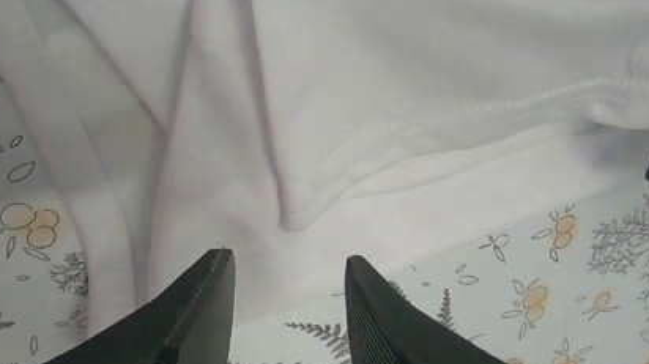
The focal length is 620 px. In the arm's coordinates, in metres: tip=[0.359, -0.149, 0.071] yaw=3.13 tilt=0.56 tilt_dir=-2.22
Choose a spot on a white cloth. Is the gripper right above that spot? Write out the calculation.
White cloth: pixel (385, 19)
Going straight down, the gripper lands at: (224, 176)
Gap right in the picture ≈ 0.044 m
Gap up in the picture ≈ 0.050 m
Picture right, in the arm's axes = (cos(yaw), sin(yaw)) = (cos(3.13), sin(3.13)) = (-1.000, 0.012)
Picture up, in the arm's axes = (-sin(yaw), cos(yaw)) = (-0.012, -1.000)
Move = gap right × picture right + gap up × picture up = 0.044 × (-1.000, 0.012) + 0.050 × (-0.012, -1.000) = (-0.045, -0.049) m
Target = tip + move = (0.359, -0.149) + (-0.045, -0.049) = (0.314, -0.198) m
Length of the move = √((-0.045)² + (-0.049)²) = 0.067 m
Lined up (within 0.02 m)? 0.067 ≥ 0.02, so no
